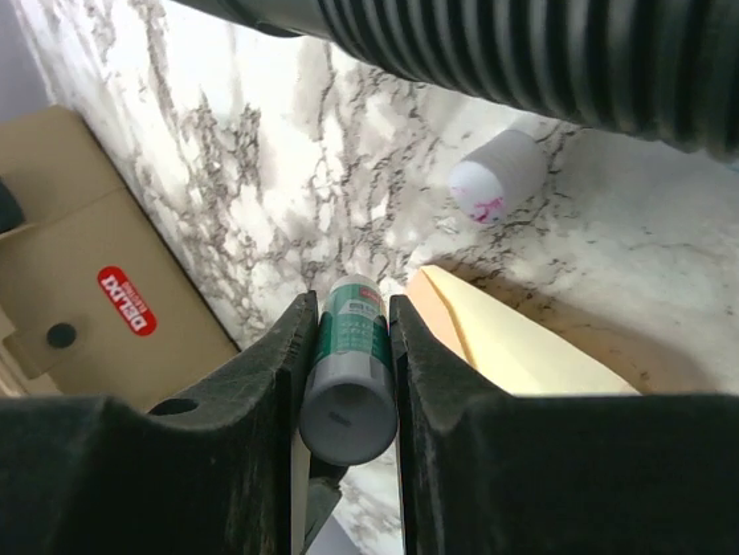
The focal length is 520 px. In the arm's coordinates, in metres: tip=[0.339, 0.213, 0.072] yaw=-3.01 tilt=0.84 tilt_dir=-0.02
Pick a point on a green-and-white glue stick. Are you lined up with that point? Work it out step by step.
Green-and-white glue stick: pixel (347, 376)
Going straight down, the gripper lands at: (370, 301)
Error right in the image ≈ 0.027 m (measured parallel to the ground, though from here the point appears left of the landing spot)
Error up in the image ≈ 0.023 m (measured parallel to the ground, though from here the point appears below the landing spot)
Image right, in the arm's axes = (cos(yaw), sin(yaw)) = (cos(-3.01), sin(-3.01)) = (-0.991, -0.131)
Image up, in the arm's axes = (-sin(yaw), cos(yaw)) = (0.131, -0.991)
Move = error right × image right + error up × image up = 0.027 × (-0.991, -0.131) + 0.023 × (0.131, -0.991) = (-0.024, -0.026) m
Goal = tip + move = (0.339, 0.213) + (-0.024, -0.026) = (0.315, 0.187) m
Distance to move = √((-0.024)² + (-0.026)²) = 0.035 m
Lined up (within 0.02 m)? 0.035 ≥ 0.02, so no
